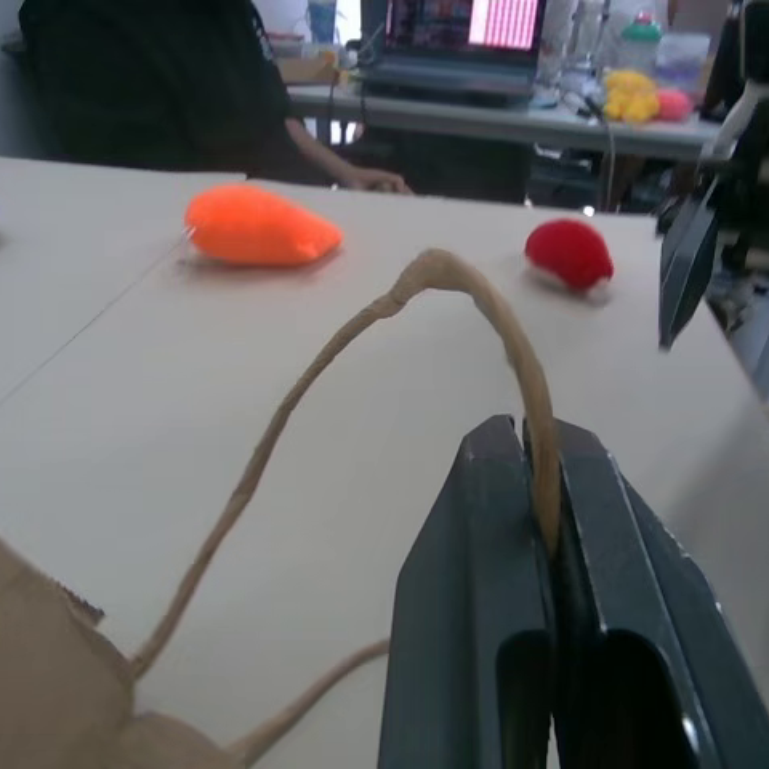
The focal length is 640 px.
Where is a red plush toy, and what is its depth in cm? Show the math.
Position in the image: (571, 255)
Endpoints: (536, 229), (610, 276)
Span in the image = √((610 − 536)² + (276 − 229)²) = 88 px
True span ≈ 6.8 cm
Depth = focal length × true span ÷ span in the image = 640 × 6.8 ÷ 88 = 49.5 cm
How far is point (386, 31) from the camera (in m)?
1.159
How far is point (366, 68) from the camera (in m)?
1.147
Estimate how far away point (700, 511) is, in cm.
30.4
